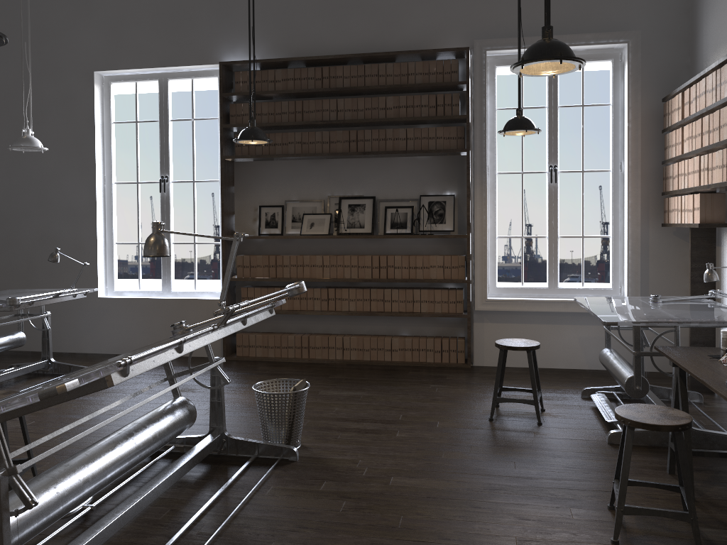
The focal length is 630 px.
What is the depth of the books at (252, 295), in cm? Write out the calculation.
Opposite edges: (251, 286), (251, 302)
True span ≈ 16.3 cm
Span in pixels = 302 − 286 = 16 px
Depth = focal length × true span / span in pixels = 630 × 16.3 / 16 = 641.8 cm
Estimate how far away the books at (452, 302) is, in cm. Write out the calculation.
Opposite edges: (452, 288), (452, 313)
True span ≈ 24.0 cm
Span in pixels = 313 − 288 = 25 px
Depth = focal length × true span / span in pixels = 630 × 24.0 / 25 = 604.8 cm
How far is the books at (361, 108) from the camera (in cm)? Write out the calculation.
Opposite edges: (361, 97), (361, 119)
True span ≈ 22.0 cm
Span in pixels = 119 − 97 = 22 px
Depth = focal length × true span / span in pixels = 630 × 22.0 / 22 = 630.0 cm
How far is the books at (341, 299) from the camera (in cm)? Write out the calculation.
Opposite edges: (340, 287), (341, 311)
True span ≈ 23.3 cm
Span in pixels = √((341 − 340)² + (311 − 287)²) = 24 px
Depth = focal length × true span / span in pixels = 630 × 23.3 / 24 = 611.6 cm
